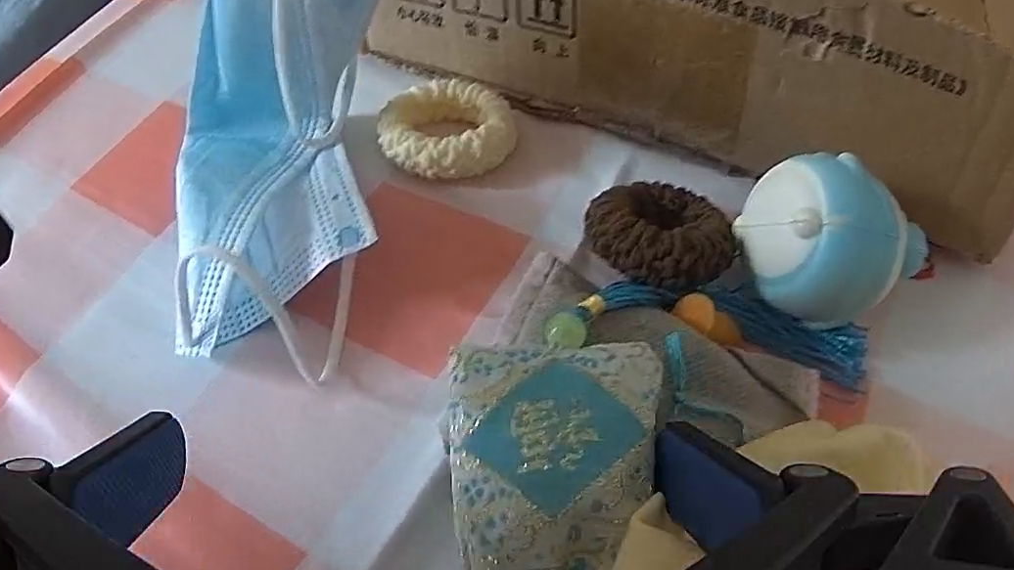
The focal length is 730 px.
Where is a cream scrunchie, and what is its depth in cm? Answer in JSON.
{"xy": [476, 152], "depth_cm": 22.6}
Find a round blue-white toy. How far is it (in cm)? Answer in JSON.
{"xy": [824, 235], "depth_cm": 15.7}
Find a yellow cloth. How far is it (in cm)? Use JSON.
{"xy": [884, 460], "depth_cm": 12.8}
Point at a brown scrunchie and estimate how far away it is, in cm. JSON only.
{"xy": [661, 235], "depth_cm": 18.4}
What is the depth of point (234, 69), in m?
0.203
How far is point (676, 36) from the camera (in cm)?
19.5
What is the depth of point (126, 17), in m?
0.317
